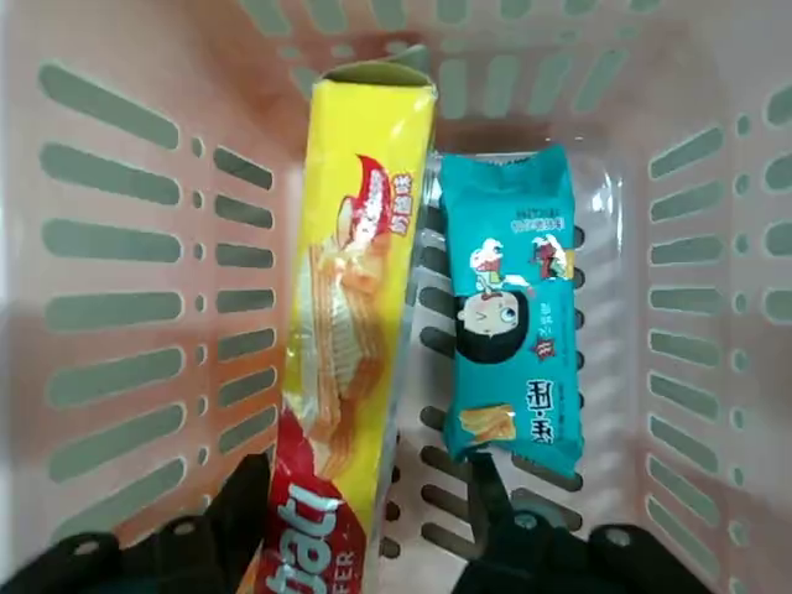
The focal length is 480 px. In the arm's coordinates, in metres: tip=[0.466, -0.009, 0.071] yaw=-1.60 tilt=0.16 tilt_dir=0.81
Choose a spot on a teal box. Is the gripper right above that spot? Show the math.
Teal box: at (514, 322)
Spot straight below the gripper: (371, 466)
Error right in the image ≈ 0.049 m
Error up in the image ≈ 0.045 m
Image right, in the arm's axes = (cos(yaw), sin(yaw)) = (cos(-1.60), sin(-1.60)) = (-0.029, -1.000)
Image up, in the arm's axes = (-sin(yaw), cos(yaw)) = (1.000, -0.029)
Move = error right * image right + error up * image up = 0.049 * (-0.029, -1.000) + 0.045 * (1.000, -0.029) = (0.044, -0.050) m
Target = tip + move = (0.466, -0.009) + (0.044, -0.050) = (0.510, -0.059) m
Length of the move = sqrt(0.044^2 + (-0.050)^2) = 0.067 m
Lined up (within 0.02 m)? 0.067 >= 0.02, so no
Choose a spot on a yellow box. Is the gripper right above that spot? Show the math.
Yellow box: at (354, 285)
Spot straight below the gripper: (371, 466)
Error right in the image ≈ 0.001 m
Error up in the image ≈ 0.059 m
Image right, in the arm's axes = (cos(yaw), sin(yaw)) = (cos(-1.60), sin(-1.60)) = (-0.029, -1.000)
Image up, in the arm's axes = (-sin(yaw), cos(yaw)) = (1.000, -0.029)
Move = error right * image right + error up * image up = 0.001 * (-0.029, -1.000) + 0.059 * (1.000, -0.029) = (0.059, -0.003) m
Target = tip + move = (0.466, -0.009) + (0.059, -0.003) = (0.525, -0.012) m
Length of the move = sqrt(0.059^2 + (-0.003)^2) = 0.059 m
Lined up (within 0.02 m)? 0.059 >= 0.02, so no
